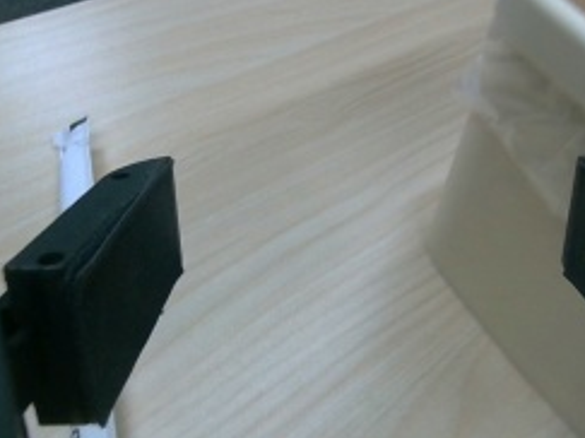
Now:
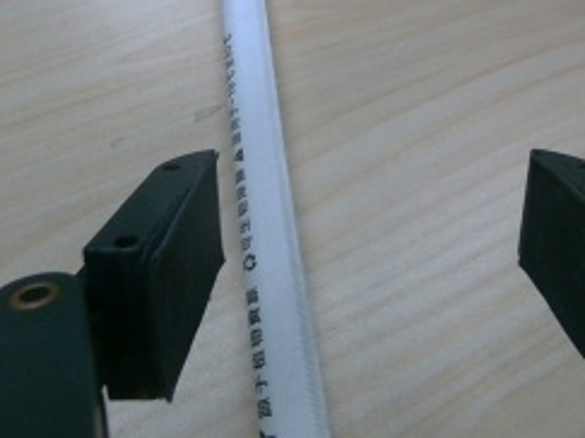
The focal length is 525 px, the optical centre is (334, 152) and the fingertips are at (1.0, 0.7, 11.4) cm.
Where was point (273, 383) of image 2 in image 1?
out of view
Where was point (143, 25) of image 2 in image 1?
out of view
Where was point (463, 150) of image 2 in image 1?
[256, 305]
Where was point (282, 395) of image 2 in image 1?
out of view
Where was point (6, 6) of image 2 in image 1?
out of view
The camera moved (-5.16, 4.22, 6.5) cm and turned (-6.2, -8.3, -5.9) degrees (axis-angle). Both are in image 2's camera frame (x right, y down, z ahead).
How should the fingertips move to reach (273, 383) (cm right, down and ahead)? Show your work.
Match in image 1: out of view, so can't triangulate
Estimated depth ≈ 13.2 cm
Right of the camera = (x − centre x) × depth / focal length = (273 − 334) × 13.2 / 525 = -1.5 cm
Down from the camera = (y − centre y) × depth / focal length = (383 − 152) × 13.2 / 525 = 5.8 cm
Offset = (right, down, depth) − fingertips = (-1.5, 5.8, 13.2) − (1.0, 0.7, 11.4) = (-2.5, 5.1, 1.8) cm
Is that point where the fingertips would close? no
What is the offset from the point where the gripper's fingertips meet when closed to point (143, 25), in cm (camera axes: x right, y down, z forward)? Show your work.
Match in image 1: out of view, so can't triangulate
Estimated depth ≈ 20.9 cm
Right of the camera = (x − centre x) × depth / focal length = (143 − 334) × 20.9 / 525 = -7.6 cm
Down from the camera = (y − centre y) × depth / focal length = (25 − 152) × 20.9 / 525 = -5.1 cm
Offset = (right, down, depth) − fingertips = (-7.6, -5.1, 20.9) − (1.0, 0.7, 11.4) = (-8.6, -5.8, 9.5) cm
Is that point where the fingertips would close? no
